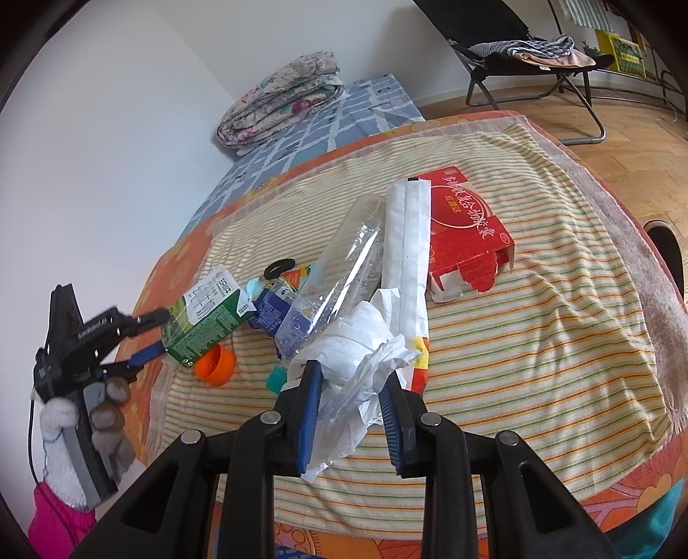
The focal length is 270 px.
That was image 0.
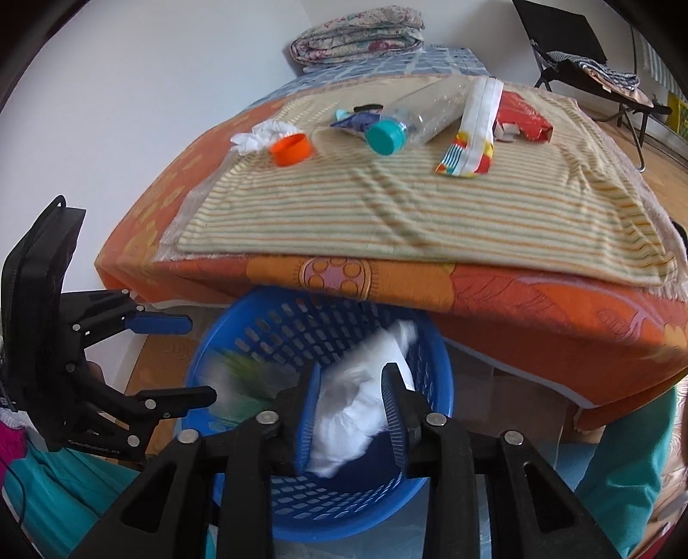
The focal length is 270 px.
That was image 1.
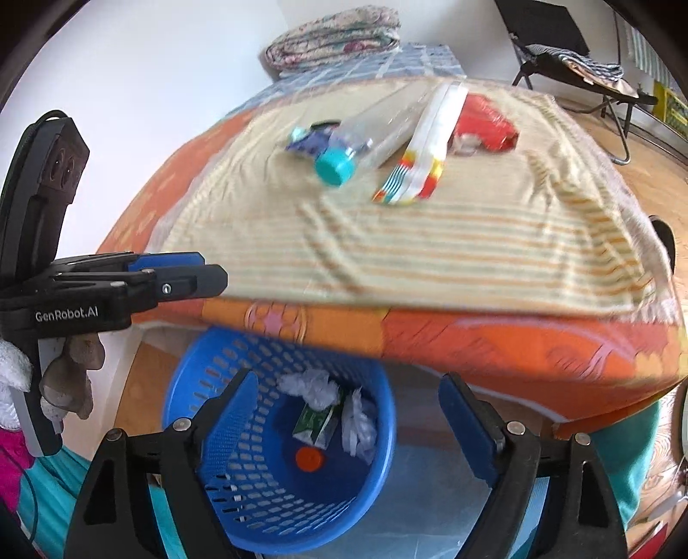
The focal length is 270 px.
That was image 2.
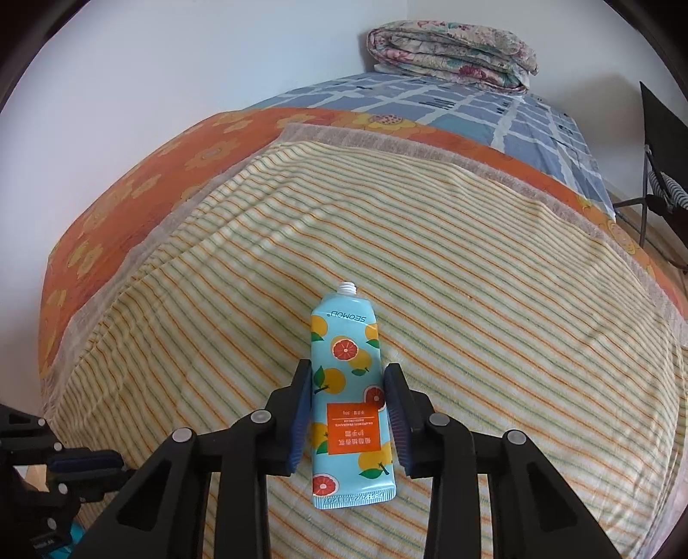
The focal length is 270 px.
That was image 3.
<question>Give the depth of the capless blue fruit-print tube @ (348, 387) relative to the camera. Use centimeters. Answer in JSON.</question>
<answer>{"value_cm": 11.4}</answer>
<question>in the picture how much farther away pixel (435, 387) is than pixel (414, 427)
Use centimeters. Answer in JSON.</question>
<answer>{"value_cm": 4.9}</answer>
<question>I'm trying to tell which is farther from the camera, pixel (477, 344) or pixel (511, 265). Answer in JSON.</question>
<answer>{"value": "pixel (511, 265)"}</answer>
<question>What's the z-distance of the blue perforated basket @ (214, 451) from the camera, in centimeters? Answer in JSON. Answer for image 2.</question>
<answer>{"value_cm": 6.7}</answer>
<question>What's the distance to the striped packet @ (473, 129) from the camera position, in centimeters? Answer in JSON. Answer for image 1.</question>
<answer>{"value_cm": 19.5}</answer>
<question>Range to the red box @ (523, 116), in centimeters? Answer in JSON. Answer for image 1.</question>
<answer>{"value_cm": 19.6}</answer>
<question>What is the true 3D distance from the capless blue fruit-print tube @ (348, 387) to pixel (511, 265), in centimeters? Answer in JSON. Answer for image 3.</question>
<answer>{"value_cm": 14.1}</answer>
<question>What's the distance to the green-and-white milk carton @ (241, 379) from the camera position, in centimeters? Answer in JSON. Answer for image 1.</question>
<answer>{"value_cm": 23.2}</answer>
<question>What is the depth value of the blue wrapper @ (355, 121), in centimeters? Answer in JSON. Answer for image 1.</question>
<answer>{"value_cm": 25.8}</answer>
